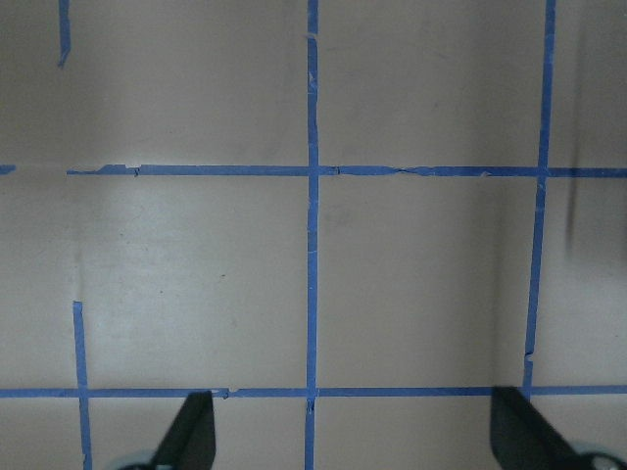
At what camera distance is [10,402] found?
49.0 cm

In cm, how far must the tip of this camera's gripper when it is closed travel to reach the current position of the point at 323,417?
37.3

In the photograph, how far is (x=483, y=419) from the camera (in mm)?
509

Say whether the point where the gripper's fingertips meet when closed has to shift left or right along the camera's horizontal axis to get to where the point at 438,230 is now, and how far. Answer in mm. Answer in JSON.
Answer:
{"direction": "right", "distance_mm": 116}

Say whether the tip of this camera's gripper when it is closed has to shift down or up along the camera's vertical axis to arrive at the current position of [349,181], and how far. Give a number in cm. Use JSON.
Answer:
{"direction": "up", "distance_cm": 11.3}

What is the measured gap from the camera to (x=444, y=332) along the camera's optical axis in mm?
494

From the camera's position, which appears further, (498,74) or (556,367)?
(556,367)

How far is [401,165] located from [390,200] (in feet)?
0.122

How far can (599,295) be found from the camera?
49.3 centimetres

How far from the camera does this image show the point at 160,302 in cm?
48.1

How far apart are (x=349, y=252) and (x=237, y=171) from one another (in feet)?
0.470

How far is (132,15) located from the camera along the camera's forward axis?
1.454 ft

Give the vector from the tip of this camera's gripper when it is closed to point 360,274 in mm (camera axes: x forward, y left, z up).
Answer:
(324, -33, 15)

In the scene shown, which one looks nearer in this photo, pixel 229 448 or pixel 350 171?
pixel 350 171

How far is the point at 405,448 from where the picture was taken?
0.510m

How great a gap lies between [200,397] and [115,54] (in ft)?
1.371

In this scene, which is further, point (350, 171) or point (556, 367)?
point (556, 367)

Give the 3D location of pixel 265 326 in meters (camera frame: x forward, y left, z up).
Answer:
(0.487, 0.057, -0.102)

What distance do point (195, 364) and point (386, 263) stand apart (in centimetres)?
23.3

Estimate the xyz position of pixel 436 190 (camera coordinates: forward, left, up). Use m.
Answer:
(0.474, -0.123, 0.044)

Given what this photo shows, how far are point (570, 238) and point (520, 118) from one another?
0.139m

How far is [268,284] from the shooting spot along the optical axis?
482 millimetres

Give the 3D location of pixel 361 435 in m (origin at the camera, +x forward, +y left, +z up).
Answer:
(0.506, -0.047, -0.227)

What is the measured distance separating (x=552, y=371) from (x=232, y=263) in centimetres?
37.2

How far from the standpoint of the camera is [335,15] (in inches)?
17.66
